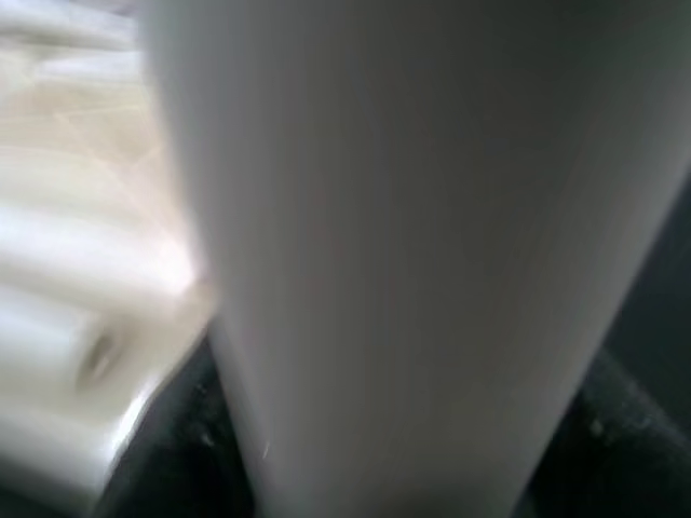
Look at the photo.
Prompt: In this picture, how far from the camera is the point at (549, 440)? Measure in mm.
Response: ~62 mm

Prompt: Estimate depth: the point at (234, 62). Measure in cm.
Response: ~4.8 cm

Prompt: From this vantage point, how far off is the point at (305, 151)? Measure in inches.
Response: ~1.9 in

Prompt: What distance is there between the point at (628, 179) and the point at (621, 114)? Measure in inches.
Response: ~0.3 in

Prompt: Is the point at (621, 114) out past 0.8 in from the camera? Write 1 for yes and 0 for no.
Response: 1

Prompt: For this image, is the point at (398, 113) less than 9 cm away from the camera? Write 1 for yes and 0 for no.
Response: 1

